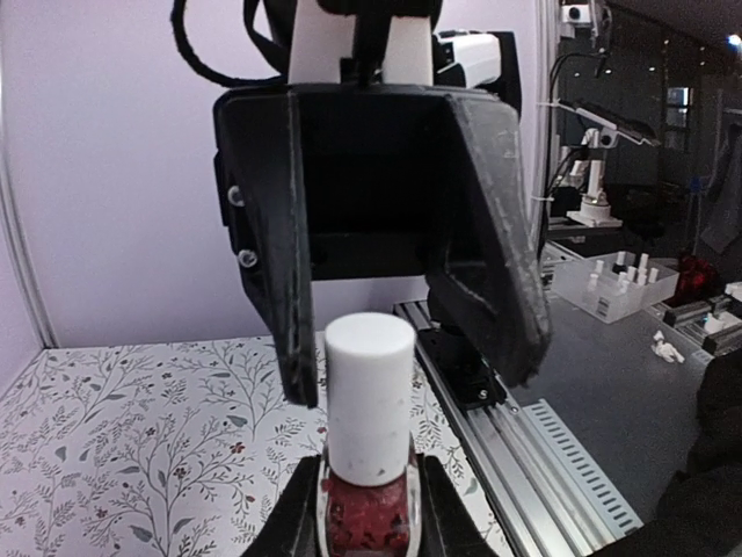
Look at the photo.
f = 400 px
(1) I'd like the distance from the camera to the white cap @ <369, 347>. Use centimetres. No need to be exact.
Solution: 6
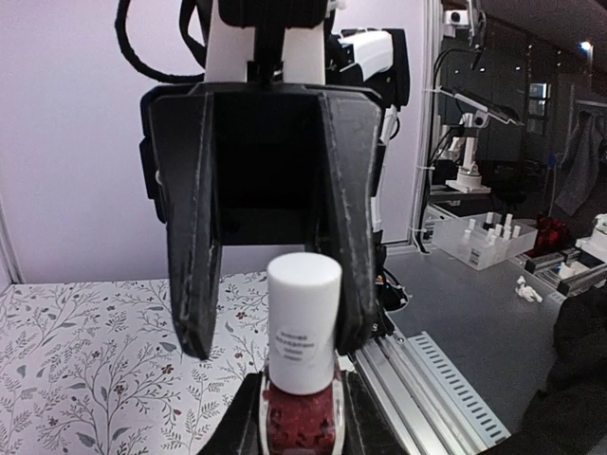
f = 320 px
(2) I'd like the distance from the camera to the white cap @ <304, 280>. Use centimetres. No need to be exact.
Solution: 6
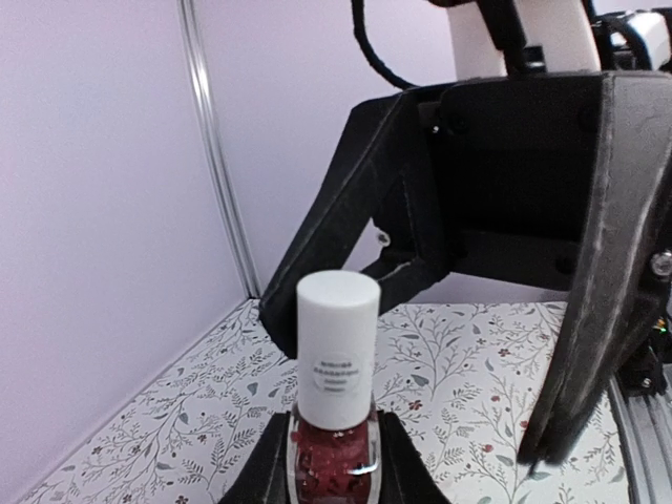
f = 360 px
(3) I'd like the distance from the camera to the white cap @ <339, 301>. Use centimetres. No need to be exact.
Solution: 6
